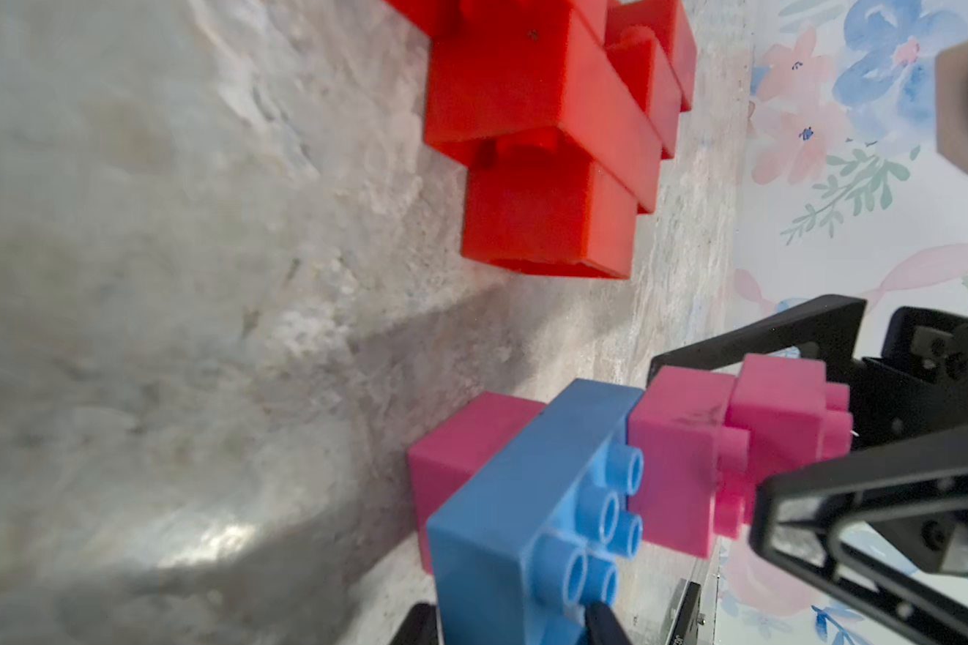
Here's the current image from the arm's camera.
If a tool must reach the red lego seen at (656, 12) from the side facing the pink block seen at (446, 457), is that left or right, from the camera's view?
=> left
Reading the picture like a line of English text, which of the pink block seen at (446, 457) or the red lego seen at (656, 12) would you reach last?
=> the red lego
First claim: the red lego seen at (656, 12) is nearer the camera than the blue brick seen at (529, 533). Second claim: the blue brick seen at (529, 533) is nearer the camera than the red lego seen at (656, 12). Which is false, the second claim or the first claim?
=> the first claim
If the red lego seen at (656, 12) were put where the blue brick seen at (529, 533) is and the blue brick seen at (529, 533) where the red lego seen at (656, 12) is, would the blue brick seen at (529, 533) be moving toward the camera?
=> no
Suppose the image is mirrored top-to-bottom; is the red lego seen at (656, 12) then positioned lower in it than the pink block seen at (446, 457)?
=> yes
